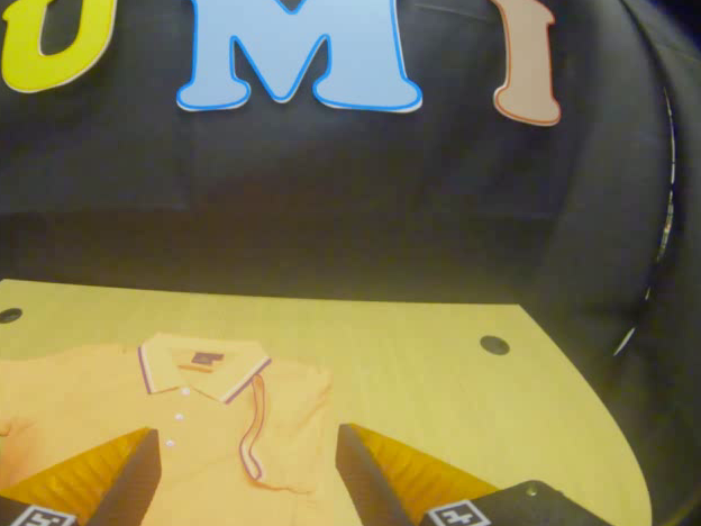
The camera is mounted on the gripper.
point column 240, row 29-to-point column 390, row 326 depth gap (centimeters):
15.6
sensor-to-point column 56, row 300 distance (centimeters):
46.5
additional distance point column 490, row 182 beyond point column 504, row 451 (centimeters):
22.8
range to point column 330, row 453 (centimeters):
31.2
